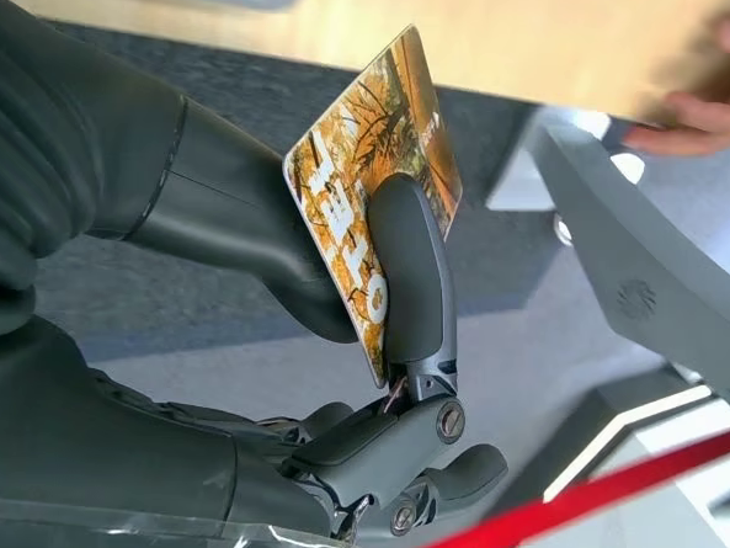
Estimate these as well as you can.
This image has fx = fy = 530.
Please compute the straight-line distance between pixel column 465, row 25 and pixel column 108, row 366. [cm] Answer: Taking depth into account, pixel column 465, row 25 and pixel column 108, row 366 are 137.9 cm apart.
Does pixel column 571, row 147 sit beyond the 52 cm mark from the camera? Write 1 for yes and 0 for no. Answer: 1
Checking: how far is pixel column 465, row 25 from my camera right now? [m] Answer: Looking through the camera, pixel column 465, row 25 is about 0.239 m away.
